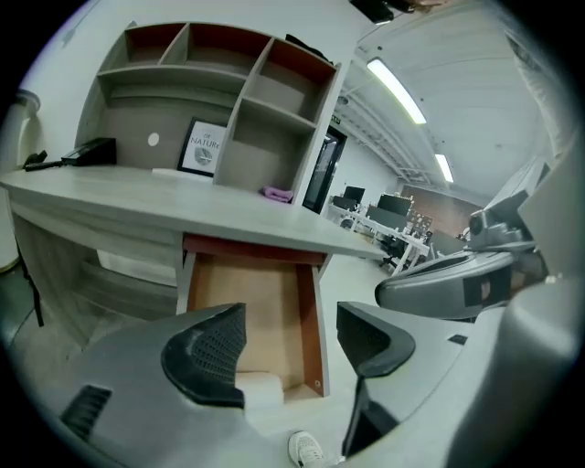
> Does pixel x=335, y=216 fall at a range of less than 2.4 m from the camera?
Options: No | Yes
No
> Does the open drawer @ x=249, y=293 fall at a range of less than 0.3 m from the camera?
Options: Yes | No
Yes
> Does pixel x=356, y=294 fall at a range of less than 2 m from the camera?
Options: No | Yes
Yes
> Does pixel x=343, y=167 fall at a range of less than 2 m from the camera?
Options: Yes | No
No
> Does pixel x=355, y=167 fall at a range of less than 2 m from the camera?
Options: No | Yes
No
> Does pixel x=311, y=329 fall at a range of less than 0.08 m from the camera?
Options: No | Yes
No
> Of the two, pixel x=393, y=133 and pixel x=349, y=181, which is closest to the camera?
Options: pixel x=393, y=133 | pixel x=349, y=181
pixel x=393, y=133
